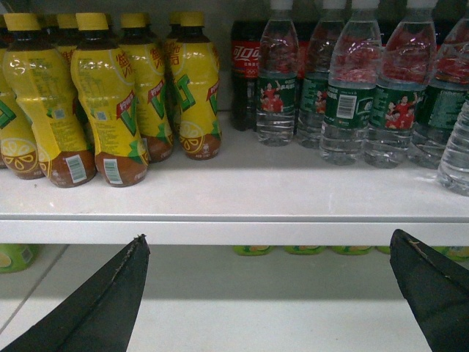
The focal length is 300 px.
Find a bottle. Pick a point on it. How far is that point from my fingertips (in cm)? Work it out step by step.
Where the fingertips would meet: pixel (266, 249), depth ≈ 10.0 cm
Bottle: pixel (355, 60), depth ≈ 37.9 cm
Forward = object depth - fingertip depth = 37.9 - 10.0 = 27.9 cm
Right of the fingertips ≈ 14.0 cm
Down from the fingertips ≈ -18.2 cm
Straight-line distance = √(forward² + right² + down²) = √(27.9² + 14.0² + (-18.2)²) = 36.1 cm
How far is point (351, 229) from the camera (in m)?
0.345
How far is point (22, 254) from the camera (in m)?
0.599
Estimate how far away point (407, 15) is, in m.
0.357
